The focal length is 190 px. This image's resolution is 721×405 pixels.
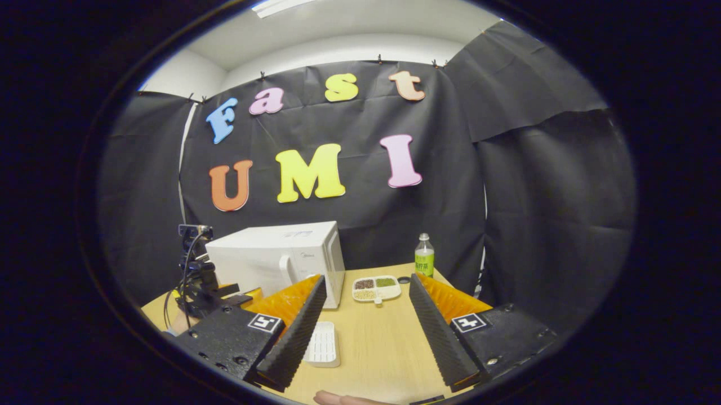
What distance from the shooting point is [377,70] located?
764 mm

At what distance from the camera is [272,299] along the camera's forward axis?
0.313 ft

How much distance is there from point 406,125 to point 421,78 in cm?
43.0

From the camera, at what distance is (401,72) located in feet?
2.459

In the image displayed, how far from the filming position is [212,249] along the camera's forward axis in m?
0.405

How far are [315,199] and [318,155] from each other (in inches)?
9.03

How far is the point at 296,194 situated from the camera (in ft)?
2.550

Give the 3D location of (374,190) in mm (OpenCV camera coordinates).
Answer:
(54, -72, 768)

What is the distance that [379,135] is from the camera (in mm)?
770

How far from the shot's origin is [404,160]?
0.759 meters

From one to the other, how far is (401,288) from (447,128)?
832 millimetres

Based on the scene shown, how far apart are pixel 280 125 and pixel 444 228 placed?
99.9 cm

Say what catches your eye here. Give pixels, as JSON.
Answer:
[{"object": "table", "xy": [383, 349]}]

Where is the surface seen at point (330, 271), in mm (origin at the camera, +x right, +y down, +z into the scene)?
(-85, 205, 454)

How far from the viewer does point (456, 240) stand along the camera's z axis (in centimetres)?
75.7
